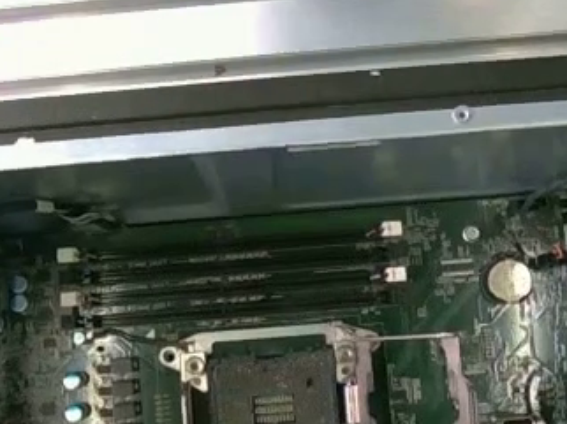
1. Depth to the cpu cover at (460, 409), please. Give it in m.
About 0.317 meters.
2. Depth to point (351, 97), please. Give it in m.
About 0.187 meters.
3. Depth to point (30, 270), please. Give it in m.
About 0.327 meters.
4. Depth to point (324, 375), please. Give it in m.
About 0.316 meters.
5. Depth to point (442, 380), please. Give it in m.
About 0.320 meters.
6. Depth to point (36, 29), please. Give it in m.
About 0.376 meters.
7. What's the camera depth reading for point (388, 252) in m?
About 0.316 meters.
